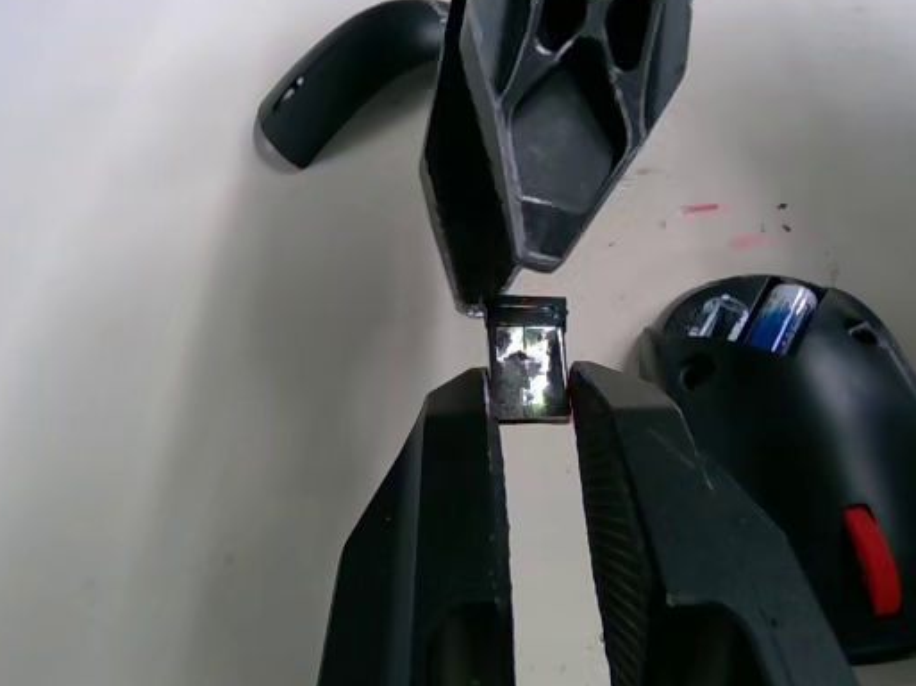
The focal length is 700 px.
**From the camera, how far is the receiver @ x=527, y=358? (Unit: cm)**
Depth: 10.1 centimeters.

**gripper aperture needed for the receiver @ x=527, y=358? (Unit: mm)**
Best guess: 11 millimeters.

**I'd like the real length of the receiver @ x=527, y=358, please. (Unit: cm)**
I'd put the receiver @ x=527, y=358 at 1.8 centimeters.

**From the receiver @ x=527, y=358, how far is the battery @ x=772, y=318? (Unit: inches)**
About 4.0 inches.

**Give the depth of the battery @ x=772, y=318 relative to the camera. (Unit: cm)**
Approximately 17.7 centimeters.

